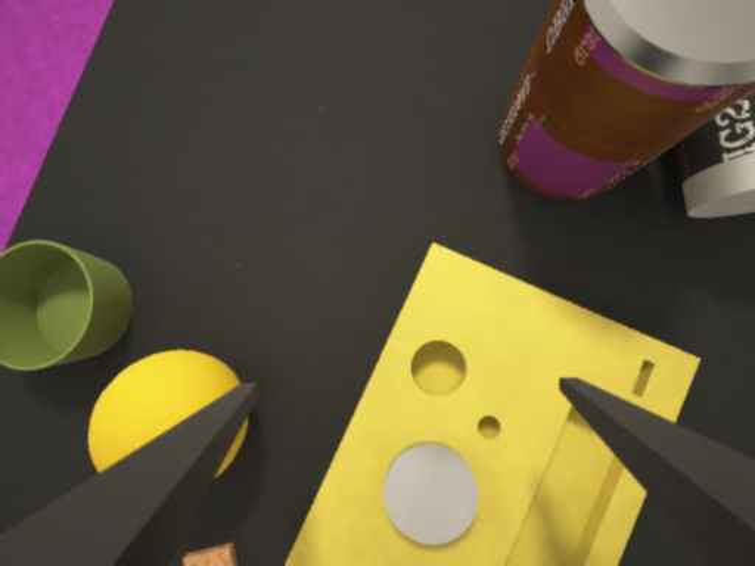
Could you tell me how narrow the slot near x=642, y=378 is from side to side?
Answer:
0.5 centimetres
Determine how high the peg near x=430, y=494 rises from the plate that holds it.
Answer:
0.8 centimetres
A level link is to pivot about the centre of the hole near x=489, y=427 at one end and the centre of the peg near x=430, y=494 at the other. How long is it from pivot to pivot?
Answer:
4.1 centimetres
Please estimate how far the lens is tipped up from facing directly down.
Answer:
8 degrees
